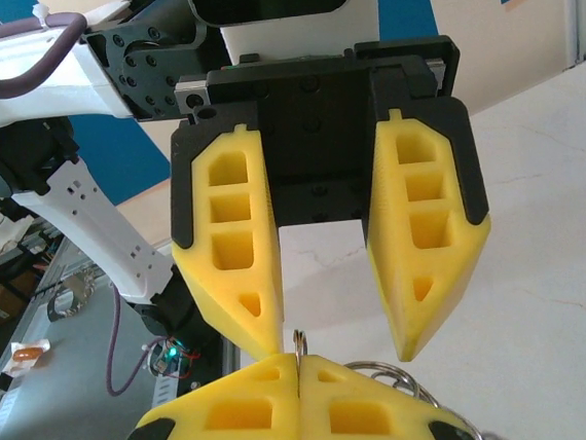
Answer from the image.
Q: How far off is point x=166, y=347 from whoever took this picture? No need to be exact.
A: About 61 cm.
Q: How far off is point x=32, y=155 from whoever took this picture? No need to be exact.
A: About 38 cm.
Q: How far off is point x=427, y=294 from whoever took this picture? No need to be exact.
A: About 10 cm.
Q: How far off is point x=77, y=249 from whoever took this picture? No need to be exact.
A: About 107 cm.
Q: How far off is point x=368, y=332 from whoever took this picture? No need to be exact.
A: About 50 cm.
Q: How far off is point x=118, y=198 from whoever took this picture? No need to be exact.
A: About 83 cm.
